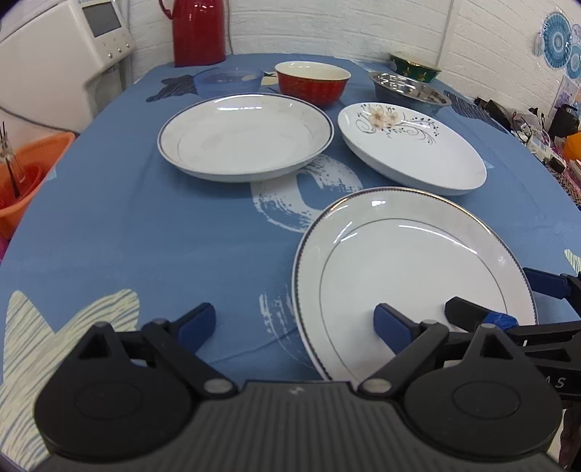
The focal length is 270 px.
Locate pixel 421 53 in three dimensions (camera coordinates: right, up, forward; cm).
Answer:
(40.3, 62.3, 67.1)

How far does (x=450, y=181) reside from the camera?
271 millimetres

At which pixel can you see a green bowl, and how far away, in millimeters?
(414, 67), 579 millimeters

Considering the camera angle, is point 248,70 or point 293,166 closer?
point 293,166

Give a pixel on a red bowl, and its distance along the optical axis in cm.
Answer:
(312, 85), 30.9 cm

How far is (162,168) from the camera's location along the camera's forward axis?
0.247 m

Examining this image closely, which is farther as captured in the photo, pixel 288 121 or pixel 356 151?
pixel 288 121

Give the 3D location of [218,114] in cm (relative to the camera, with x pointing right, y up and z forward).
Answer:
(-9.8, 15.3, 29.3)

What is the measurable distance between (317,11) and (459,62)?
0.540 m

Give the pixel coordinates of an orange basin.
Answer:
(43,150)

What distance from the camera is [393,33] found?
0.621m

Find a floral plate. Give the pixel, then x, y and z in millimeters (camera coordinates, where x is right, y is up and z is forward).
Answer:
(414, 145), at (147, 122, 311)

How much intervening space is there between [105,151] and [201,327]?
11.42 inches

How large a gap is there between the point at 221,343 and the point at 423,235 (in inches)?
6.61

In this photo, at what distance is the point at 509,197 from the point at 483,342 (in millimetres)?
318

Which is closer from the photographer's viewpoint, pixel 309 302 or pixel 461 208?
pixel 309 302

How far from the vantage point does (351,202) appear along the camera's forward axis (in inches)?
7.55

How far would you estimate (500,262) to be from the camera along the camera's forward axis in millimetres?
176

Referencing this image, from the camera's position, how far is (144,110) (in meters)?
0.346

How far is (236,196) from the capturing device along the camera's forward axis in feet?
0.744

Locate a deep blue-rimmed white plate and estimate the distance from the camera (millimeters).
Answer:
[247,136], 279 millimeters

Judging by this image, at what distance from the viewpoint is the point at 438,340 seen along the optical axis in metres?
0.080

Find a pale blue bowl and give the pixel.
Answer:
[229, 80]
